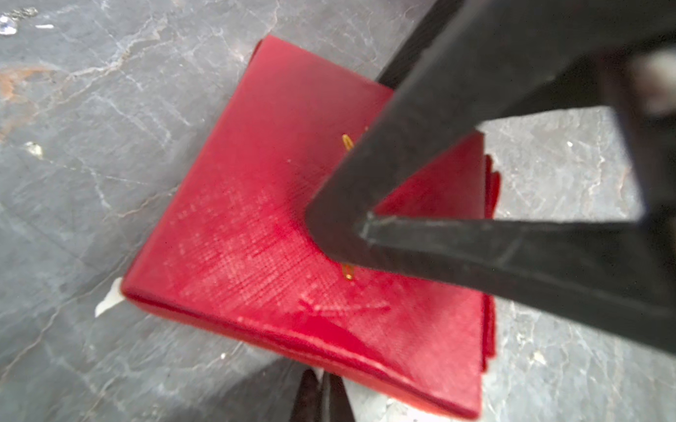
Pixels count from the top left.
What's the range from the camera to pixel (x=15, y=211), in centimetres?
9.4 cm.
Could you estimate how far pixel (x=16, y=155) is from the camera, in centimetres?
9.9 cm.
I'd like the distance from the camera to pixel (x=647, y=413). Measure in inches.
5.5 in.
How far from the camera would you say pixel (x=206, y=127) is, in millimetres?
124 mm.
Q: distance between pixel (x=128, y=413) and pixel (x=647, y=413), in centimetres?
18.6 cm.
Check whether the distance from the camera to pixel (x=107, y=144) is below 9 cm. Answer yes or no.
No.
